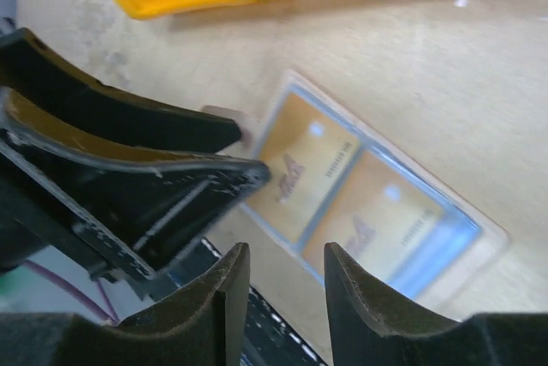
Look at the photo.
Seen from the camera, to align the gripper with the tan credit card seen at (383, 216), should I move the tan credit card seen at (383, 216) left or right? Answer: Left.
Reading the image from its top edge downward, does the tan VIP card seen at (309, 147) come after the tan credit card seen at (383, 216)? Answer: No.
